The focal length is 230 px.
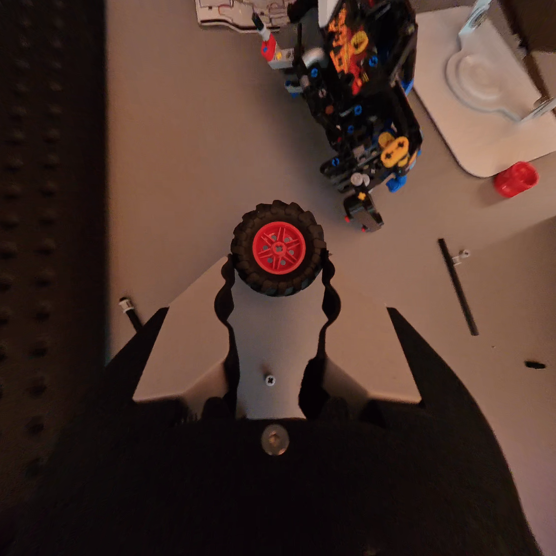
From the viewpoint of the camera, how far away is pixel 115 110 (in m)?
0.21

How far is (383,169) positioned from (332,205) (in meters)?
0.07

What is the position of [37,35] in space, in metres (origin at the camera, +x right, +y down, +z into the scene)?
(-0.196, -0.198, 0.190)

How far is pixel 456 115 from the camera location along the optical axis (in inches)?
10.54

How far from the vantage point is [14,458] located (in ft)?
0.43

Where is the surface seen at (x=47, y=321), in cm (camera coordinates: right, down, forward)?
(-14.8, 2.8, 14.9)

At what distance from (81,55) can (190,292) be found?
250 millimetres

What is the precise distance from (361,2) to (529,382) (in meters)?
0.33

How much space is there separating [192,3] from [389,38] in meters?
0.23

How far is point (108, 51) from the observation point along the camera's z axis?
0.723ft

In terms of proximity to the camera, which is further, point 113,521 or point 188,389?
point 188,389

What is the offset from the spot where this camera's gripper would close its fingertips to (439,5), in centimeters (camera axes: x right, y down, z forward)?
(21.3, -34.5, 15.6)

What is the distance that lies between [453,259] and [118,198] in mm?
307

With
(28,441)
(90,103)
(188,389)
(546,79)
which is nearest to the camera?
(188,389)

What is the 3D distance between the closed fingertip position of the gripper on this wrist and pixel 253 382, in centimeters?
10.1

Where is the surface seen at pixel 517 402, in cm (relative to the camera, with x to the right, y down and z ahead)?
(21.5, 11.1, 20.9)

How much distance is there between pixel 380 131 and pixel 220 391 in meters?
0.18

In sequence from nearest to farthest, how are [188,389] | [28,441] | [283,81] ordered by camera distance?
[188,389] < [28,441] < [283,81]

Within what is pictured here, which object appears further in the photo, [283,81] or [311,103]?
[283,81]

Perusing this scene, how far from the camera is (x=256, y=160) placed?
0.726ft

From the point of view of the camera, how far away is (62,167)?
0.563 ft

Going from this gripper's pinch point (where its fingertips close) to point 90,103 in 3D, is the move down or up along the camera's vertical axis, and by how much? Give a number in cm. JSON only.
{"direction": "up", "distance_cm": 12.9}

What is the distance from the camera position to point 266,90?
0.785ft

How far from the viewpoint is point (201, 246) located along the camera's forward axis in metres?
0.20

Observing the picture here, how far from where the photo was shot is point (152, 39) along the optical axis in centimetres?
23.1

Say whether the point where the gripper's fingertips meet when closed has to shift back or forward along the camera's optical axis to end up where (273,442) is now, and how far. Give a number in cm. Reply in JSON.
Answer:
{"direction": "back", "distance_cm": 10.0}
